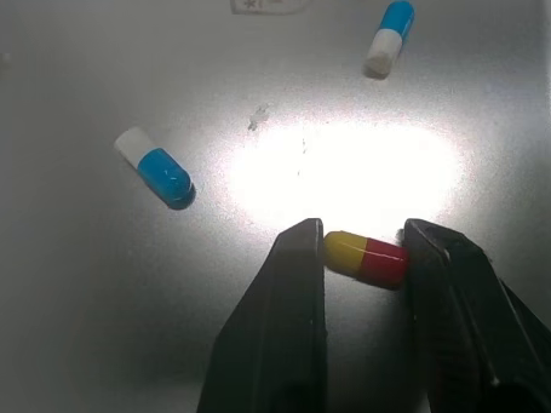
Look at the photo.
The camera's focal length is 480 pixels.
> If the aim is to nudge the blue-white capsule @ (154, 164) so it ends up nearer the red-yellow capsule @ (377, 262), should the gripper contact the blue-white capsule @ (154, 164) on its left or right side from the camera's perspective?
left
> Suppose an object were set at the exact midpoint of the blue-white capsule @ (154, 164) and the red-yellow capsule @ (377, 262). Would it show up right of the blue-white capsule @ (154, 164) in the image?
yes
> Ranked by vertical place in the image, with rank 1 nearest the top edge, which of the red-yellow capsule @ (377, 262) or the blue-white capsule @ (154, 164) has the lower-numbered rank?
the blue-white capsule
